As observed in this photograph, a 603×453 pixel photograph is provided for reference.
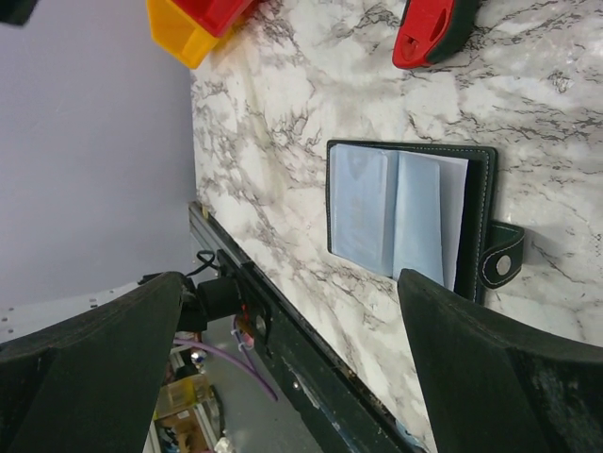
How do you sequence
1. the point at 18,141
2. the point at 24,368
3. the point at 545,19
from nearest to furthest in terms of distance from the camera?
the point at 24,368 < the point at 545,19 < the point at 18,141

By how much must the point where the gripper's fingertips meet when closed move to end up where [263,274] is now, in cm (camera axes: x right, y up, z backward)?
(-5.1, -4.4, -37.3)

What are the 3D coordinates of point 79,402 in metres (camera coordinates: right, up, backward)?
(-0.049, -0.038, -0.079)

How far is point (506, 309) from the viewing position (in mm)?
212

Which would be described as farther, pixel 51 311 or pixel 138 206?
pixel 138 206

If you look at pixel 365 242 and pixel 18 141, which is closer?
pixel 365 242

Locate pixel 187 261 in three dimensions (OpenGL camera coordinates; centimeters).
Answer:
(-27.2, -7.8, -86.7)

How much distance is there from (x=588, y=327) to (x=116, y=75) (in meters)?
0.719

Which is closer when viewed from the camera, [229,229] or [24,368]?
[24,368]

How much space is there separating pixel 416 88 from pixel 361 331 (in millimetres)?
212

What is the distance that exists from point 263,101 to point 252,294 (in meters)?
0.276

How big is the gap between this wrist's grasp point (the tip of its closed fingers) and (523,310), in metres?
0.141

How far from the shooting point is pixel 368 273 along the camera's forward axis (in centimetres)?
31.7

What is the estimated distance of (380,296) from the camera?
0.308 meters

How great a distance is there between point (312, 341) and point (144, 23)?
1.924 feet

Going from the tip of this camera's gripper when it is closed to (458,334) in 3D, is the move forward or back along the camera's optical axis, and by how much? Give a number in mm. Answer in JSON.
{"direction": "back", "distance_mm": 59}

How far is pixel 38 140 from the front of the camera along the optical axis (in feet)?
2.026

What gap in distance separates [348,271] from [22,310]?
1.319 feet

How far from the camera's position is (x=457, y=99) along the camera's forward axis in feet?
0.708

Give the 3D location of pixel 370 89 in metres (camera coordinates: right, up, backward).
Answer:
(0.050, 0.104, -0.276)

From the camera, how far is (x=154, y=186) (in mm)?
750

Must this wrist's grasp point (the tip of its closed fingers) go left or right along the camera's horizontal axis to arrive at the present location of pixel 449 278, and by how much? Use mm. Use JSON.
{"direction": "right", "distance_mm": 94}

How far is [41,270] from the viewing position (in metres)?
0.708

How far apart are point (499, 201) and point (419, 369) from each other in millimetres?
125

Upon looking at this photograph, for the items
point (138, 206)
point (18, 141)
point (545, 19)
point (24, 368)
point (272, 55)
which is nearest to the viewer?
point (24, 368)

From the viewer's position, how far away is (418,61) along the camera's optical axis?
0.209 metres

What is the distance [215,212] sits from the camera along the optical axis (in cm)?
66.1
